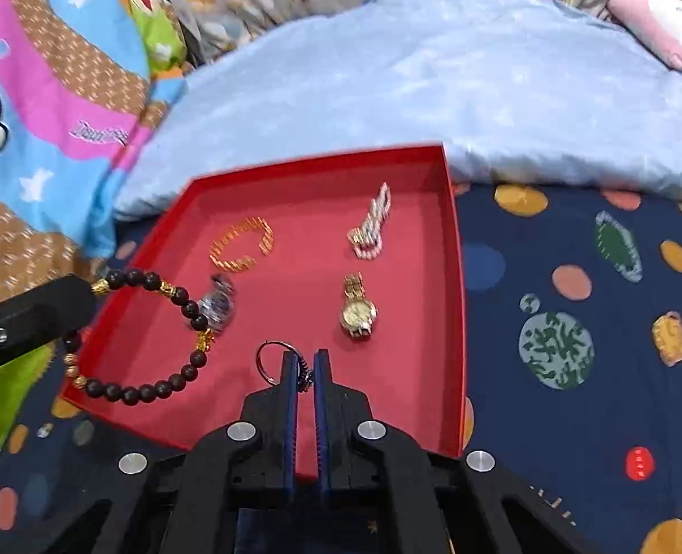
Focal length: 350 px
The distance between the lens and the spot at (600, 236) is 22.0 centimetres.
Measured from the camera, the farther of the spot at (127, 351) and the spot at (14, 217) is the spot at (14, 217).
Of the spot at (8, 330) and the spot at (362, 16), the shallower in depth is the spot at (8, 330).
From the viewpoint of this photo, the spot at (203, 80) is 66.2 centimetres away.
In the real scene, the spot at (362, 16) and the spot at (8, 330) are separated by 99.5 centimetres, point to point.
